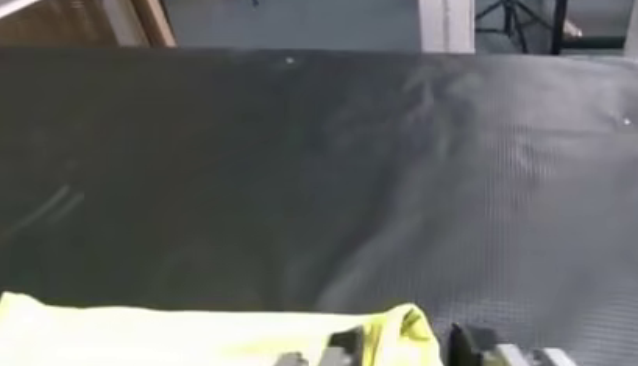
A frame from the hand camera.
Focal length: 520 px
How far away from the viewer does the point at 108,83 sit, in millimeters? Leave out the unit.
500

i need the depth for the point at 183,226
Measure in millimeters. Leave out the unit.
319

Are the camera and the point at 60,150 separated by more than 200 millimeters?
yep

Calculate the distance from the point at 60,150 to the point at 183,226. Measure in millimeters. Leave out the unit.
158

